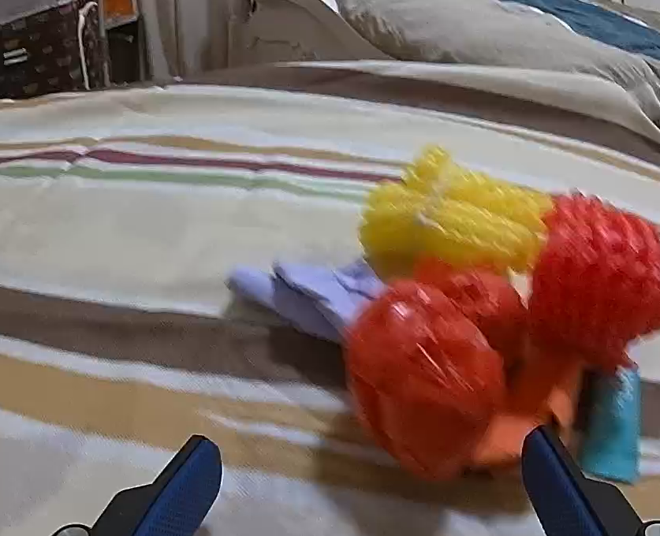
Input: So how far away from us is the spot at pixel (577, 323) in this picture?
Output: ~129 mm
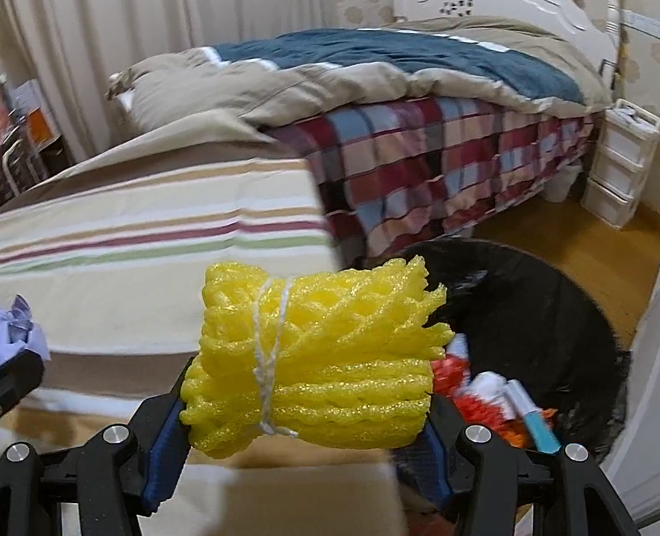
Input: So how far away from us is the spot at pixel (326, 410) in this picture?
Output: ~78 mm
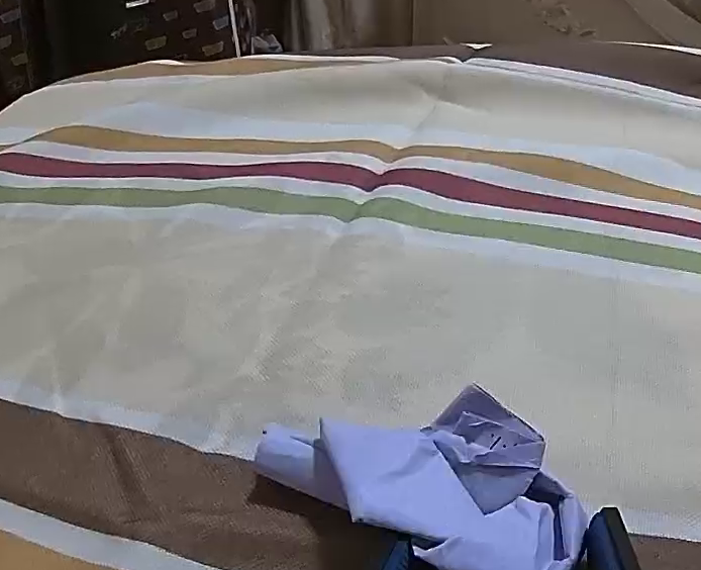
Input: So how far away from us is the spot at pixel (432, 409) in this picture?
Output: ~148 mm
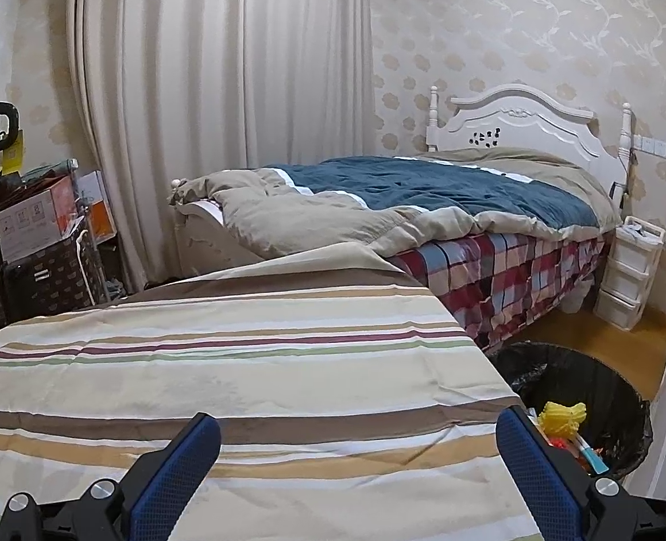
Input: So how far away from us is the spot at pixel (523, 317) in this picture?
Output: ~1057 mm
